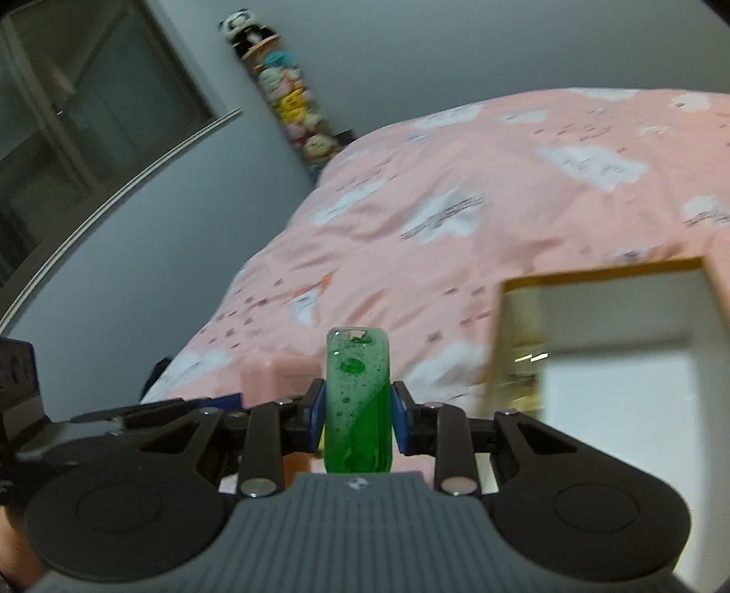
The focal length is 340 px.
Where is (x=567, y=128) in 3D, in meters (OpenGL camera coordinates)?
(0.498, 0.428, -0.626)

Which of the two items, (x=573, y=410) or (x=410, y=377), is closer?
(x=573, y=410)

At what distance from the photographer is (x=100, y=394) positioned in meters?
1.008

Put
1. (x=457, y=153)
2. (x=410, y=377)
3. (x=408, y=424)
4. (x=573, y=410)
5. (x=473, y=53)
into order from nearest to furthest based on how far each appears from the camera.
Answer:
(x=408, y=424) < (x=573, y=410) < (x=410, y=377) < (x=457, y=153) < (x=473, y=53)

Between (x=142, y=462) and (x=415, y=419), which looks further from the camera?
(x=415, y=419)

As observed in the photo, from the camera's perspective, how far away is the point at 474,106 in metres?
1.003

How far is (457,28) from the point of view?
1328 millimetres

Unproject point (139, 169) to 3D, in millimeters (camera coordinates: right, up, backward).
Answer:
(-1020, 637, -1258)

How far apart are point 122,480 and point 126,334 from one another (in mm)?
1398

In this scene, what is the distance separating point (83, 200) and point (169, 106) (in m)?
0.719

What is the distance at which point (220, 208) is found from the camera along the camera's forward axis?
1.562 metres

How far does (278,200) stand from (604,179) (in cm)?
175.9

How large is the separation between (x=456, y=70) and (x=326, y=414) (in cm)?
202.8

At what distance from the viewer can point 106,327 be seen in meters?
1.063

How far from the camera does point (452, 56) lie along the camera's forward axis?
4.809 ft

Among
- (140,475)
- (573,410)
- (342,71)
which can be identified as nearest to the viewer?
(140,475)

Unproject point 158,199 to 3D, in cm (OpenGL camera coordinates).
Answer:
(-88.5, 47.6, -127.2)

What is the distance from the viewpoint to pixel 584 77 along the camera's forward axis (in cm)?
125.6

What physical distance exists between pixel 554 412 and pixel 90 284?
4.695ft

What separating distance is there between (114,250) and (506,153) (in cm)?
136.7

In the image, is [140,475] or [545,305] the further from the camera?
[545,305]

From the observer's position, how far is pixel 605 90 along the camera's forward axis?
2.367ft

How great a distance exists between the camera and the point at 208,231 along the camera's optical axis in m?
1.505
